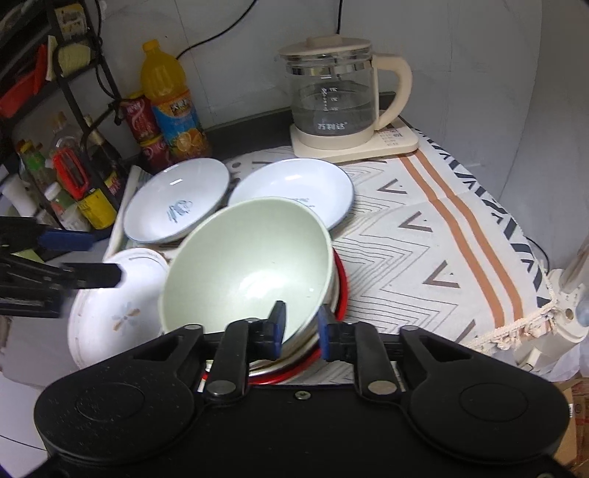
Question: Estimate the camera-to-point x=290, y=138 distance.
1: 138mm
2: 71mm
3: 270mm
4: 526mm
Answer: 4: 526mm

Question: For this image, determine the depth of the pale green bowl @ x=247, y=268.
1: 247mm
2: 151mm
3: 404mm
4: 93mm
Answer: 1: 247mm

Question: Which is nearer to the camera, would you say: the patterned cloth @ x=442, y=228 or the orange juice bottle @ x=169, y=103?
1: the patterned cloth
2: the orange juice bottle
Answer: 1: the patterned cloth

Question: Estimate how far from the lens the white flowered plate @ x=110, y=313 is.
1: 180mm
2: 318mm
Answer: 2: 318mm

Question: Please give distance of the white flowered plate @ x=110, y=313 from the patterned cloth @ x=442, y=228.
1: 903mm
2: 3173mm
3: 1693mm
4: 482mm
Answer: 4: 482mm

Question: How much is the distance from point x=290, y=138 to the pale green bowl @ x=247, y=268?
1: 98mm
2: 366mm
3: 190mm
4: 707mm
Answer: 2: 366mm

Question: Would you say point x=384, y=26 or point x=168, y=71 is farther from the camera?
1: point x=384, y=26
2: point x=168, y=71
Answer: 1: point x=384, y=26

